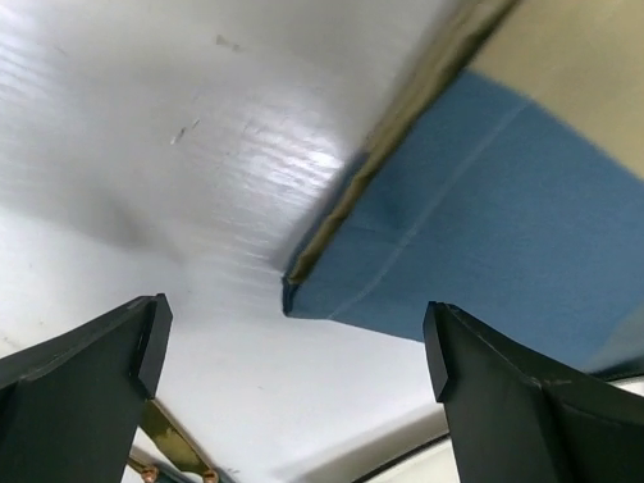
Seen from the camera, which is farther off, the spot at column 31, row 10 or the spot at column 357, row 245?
the spot at column 357, row 245
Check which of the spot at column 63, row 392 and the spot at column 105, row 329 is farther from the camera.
the spot at column 105, row 329
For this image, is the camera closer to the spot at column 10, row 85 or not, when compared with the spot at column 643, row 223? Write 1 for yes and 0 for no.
1
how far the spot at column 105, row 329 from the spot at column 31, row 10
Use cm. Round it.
about 7 cm
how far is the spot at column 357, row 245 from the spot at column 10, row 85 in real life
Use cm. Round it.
about 10 cm
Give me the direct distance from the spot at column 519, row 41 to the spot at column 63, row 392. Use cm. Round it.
about 13 cm
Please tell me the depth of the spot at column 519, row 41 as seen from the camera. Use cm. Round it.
about 12 cm
